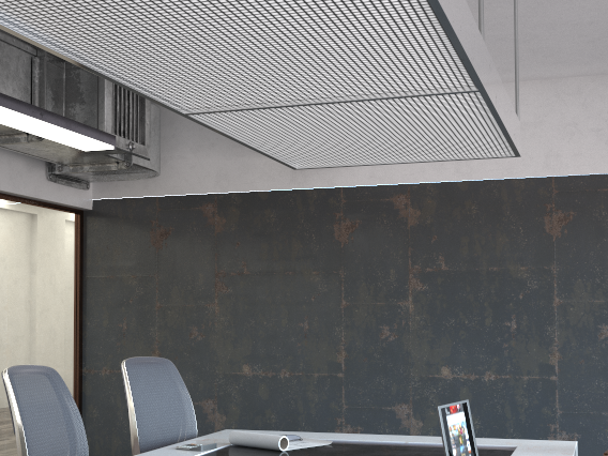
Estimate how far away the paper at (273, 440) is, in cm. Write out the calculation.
Endpoints: (227, 433), (331, 442)
Real size ~ 51.6 cm
Apparent size = sqrt((331 - 227)**2 + (442 - 433)**2) = 104 px
Focal length ~ 950 px
Distance = focal length * real size / apparent size = 950 * 51.6 / 104 = 471.3 cm
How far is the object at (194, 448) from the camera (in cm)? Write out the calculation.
Endpoints: (175, 448), (218, 447)
Real size ~ 20.5 cm
Apparent size = sqrt((218 - 175)**2 + (448 - 447)**2) = 43 px
Distance = focal length * real size / apparent size = 950 * 20.5 / 43 = 452.9 cm
